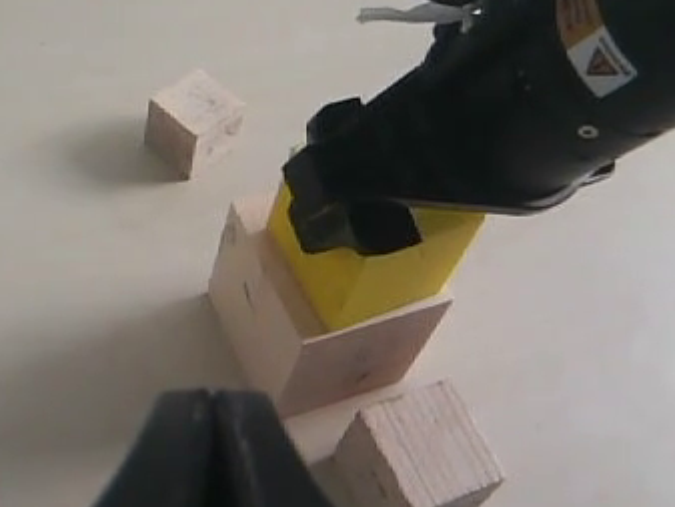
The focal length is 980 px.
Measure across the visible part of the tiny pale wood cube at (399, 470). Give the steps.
Actual span ~ 6.8 cm
Edges: (350, 495), (479, 431)
Span in pixels = sqrt((479 - 350)**2 + (495 - 431)**2) = 144 px
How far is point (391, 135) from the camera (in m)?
0.341
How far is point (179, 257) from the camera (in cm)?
53.6
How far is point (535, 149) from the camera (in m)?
0.306
